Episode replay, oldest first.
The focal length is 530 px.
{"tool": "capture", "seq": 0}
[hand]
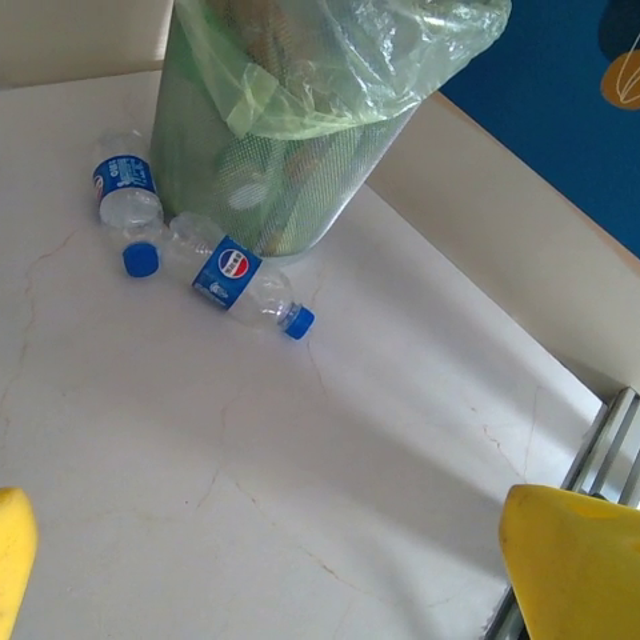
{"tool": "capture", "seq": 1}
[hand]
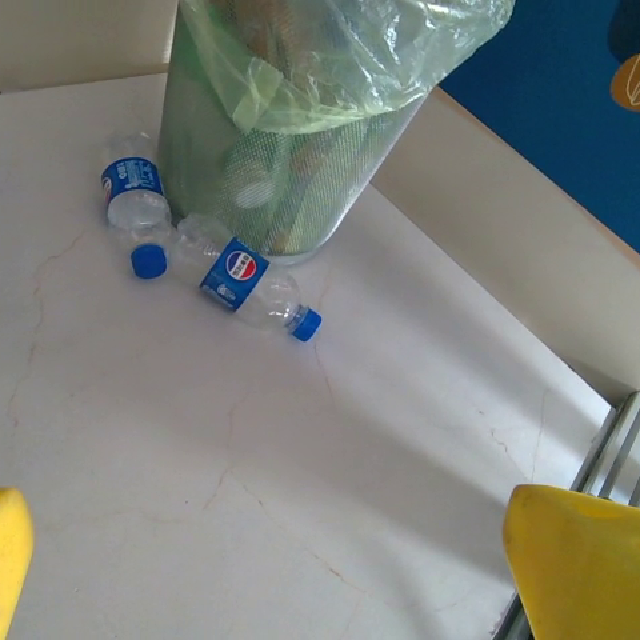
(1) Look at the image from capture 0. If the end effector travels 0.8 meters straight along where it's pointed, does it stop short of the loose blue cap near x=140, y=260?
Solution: no
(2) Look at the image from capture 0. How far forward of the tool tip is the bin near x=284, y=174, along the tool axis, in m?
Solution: around 0.390 meters
